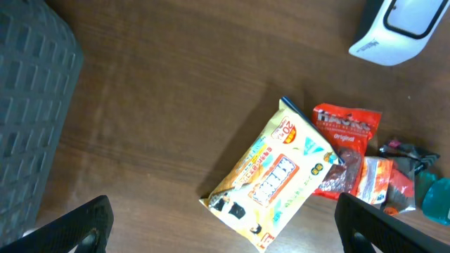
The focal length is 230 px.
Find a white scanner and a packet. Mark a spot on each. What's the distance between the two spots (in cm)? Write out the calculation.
White scanner: at (399, 23), depth ≈ 32.5 cm
Packet: at (278, 172), depth ≈ 34.5 cm
Offset across the image ≈ 27.6 cm
Depth offset = 34.5 - 32.5 = 2.0 cm
Total distance = √(offset across the image² + depth offset²) = √(27.6² + 2.0²) = 27.7 cm
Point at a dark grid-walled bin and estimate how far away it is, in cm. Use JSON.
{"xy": [41, 53], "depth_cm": 23.7}
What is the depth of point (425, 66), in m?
0.41
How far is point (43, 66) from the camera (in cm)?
24.6
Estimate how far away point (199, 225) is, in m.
0.38
